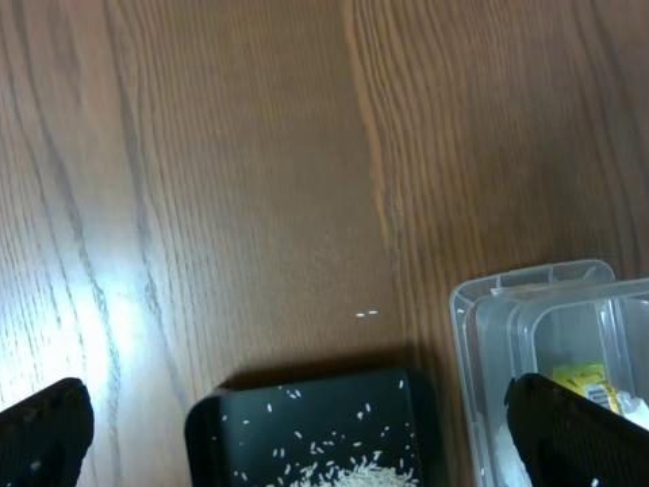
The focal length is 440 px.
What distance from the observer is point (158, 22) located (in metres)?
0.352

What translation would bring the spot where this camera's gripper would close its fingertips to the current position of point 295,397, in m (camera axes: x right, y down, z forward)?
(-0.017, 0.092, 0.265)

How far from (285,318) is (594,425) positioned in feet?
0.986

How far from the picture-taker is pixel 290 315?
362 mm

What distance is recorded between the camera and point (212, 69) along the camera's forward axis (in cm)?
35.7

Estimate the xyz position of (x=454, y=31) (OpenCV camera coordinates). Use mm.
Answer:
(110, -180, 379)

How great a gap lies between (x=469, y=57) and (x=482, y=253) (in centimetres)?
16.7

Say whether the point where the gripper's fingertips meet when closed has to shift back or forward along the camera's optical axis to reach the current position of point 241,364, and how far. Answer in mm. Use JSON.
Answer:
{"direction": "forward", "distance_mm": 262}

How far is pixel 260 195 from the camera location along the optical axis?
0.360 m

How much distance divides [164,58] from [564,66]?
0.340 metres

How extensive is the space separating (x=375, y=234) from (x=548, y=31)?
0.760 ft

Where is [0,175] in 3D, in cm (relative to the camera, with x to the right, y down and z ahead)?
(-26.3, -5.6, 33.8)

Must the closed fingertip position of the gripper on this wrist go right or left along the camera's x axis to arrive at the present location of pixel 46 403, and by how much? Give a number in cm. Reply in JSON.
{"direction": "left", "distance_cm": 4.4}

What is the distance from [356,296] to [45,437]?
302 millimetres

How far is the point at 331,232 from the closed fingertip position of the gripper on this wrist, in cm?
27.5

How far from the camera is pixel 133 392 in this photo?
34.7 cm

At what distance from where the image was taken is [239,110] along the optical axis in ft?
1.177

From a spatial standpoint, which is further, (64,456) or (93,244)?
(93,244)

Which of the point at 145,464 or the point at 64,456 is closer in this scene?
the point at 64,456

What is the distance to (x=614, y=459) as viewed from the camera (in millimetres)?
68

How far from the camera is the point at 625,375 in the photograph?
0.383 meters

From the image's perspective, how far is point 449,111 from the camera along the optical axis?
378 millimetres

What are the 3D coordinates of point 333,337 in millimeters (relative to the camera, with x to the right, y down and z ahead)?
(7, 78, 366)

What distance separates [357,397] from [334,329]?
0.059m
